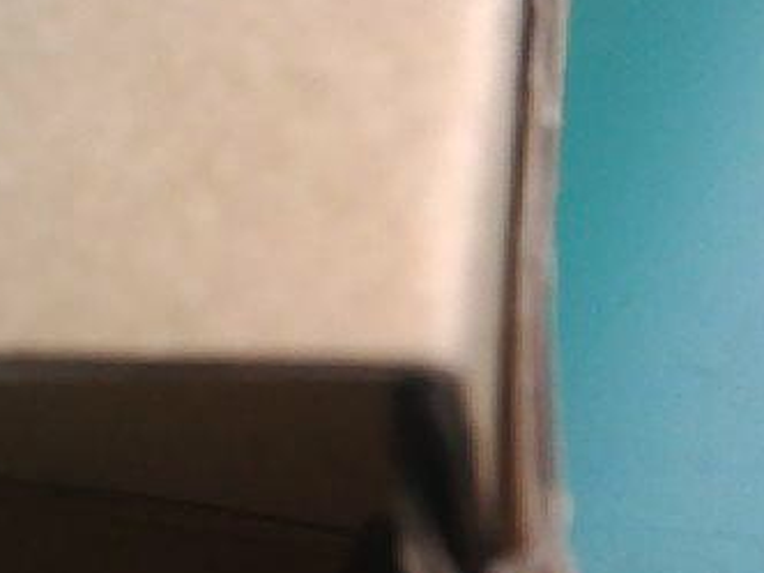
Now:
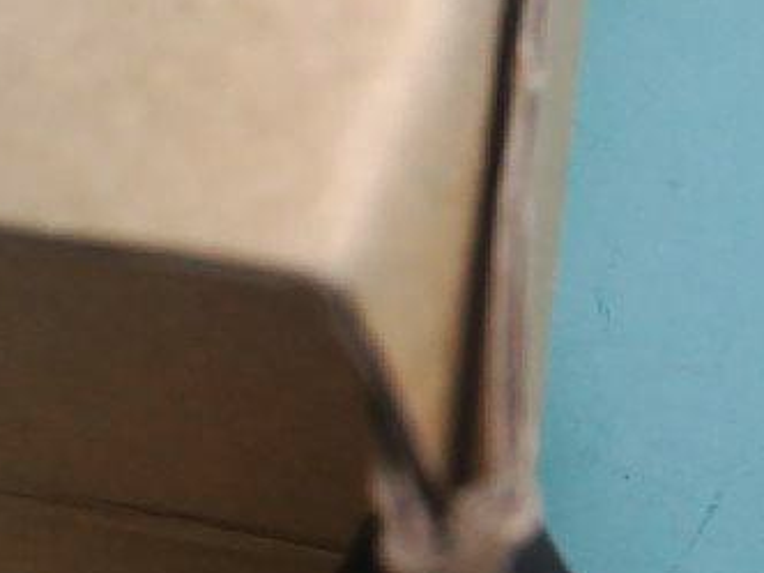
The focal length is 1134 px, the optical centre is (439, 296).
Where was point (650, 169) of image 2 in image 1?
out of view
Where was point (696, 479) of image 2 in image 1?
out of view
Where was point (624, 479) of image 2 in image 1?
out of view
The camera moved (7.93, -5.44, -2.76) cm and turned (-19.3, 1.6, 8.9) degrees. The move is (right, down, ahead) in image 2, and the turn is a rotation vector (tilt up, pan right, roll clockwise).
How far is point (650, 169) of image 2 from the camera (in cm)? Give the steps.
Match in image 1: out of view, so can't triangulate
Depth ~ 29.1 cm
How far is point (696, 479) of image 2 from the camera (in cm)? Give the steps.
Match in image 1: out of view, so can't triangulate
Depth ~ 26.7 cm
